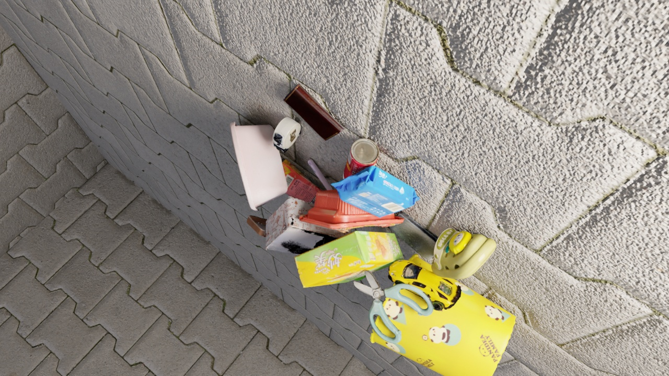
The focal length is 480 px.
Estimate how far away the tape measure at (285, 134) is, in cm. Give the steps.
Opposite edges: (295, 120), (276, 147)
Physical span ≈ 7.1 cm
Span in the image = √((295 - 276)² + (147 - 120)²) = 33 px
Distance from the camera = focal length · physical span / span in the image = 480 · 7.1 / 33 = 103.3 cm
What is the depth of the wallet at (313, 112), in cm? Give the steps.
Opposite edges: (290, 91), (335, 135)
Physical span ≈ 12.4 cm
Span in the image = √((335 - 290)² + (135 - 91)²) = 63 px
Distance from the camera = focal length · physical span / span in the image = 480 · 12.4 / 63 = 94.5 cm
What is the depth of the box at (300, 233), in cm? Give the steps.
Opposite edges: (247, 220), (348, 232)
Physical span ≈ 24.9 cm
Span in the image = √((348 - 247)² + (232 - 220)²) = 102 px
Distance from the camera = focal length · physical span / span in the image = 480 · 24.9 / 102 = 117.2 cm
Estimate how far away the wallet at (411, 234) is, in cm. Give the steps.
Opposite edges: (393, 226), (432, 257)
Physical span ≈ 11.1 cm
Span in the image = √((432 - 393)² + (257 - 226)²) = 50 px
Distance from the camera = focal length · physical span / span in the image = 480 · 11.1 / 50 = 106.6 cm
